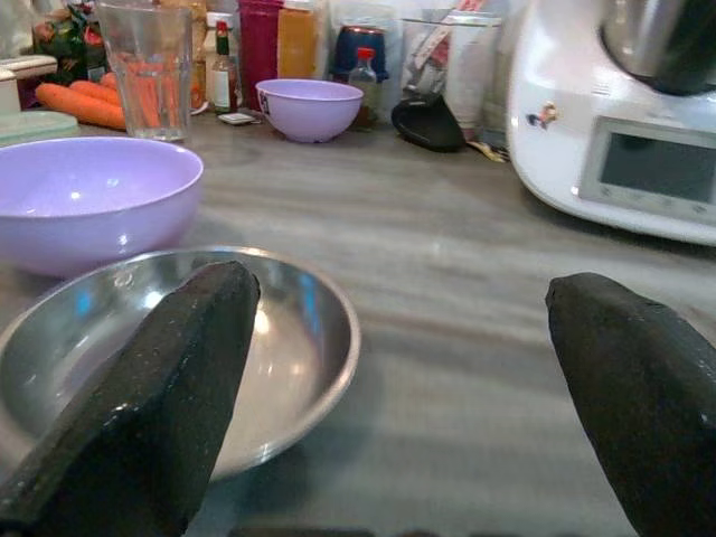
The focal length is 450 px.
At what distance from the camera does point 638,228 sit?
39.1cm

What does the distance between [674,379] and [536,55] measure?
46.5 centimetres

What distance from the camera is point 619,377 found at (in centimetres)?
7.4

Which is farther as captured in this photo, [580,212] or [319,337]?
[580,212]

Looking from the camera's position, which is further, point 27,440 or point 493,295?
point 493,295

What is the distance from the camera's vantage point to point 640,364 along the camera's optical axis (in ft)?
0.227

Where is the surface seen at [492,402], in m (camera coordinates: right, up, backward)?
(0.067, -0.069, -0.223)

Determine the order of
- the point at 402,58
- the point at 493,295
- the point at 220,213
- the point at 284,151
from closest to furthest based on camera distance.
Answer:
the point at 493,295, the point at 220,213, the point at 284,151, the point at 402,58

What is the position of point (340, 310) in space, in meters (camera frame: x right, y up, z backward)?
(-0.008, -0.024, -0.229)

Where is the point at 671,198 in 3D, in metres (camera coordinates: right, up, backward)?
(0.271, 0.055, -0.388)

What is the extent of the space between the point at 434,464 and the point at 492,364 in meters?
0.077

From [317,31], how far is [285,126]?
0.580ft

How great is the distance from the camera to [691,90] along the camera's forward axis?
0.403 meters

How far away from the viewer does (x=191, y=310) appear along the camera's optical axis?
0.073 metres

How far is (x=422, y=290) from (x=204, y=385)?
0.246 m

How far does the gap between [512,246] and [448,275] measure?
0.284 feet

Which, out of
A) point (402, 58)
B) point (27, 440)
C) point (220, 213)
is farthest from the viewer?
point (402, 58)

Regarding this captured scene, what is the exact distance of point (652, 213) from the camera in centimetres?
38.9

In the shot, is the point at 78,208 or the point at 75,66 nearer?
the point at 78,208

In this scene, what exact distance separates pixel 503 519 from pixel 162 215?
22.4cm

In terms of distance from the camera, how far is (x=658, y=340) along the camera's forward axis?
0.224 feet

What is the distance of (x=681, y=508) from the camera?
6.1 centimetres

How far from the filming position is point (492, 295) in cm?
30.7
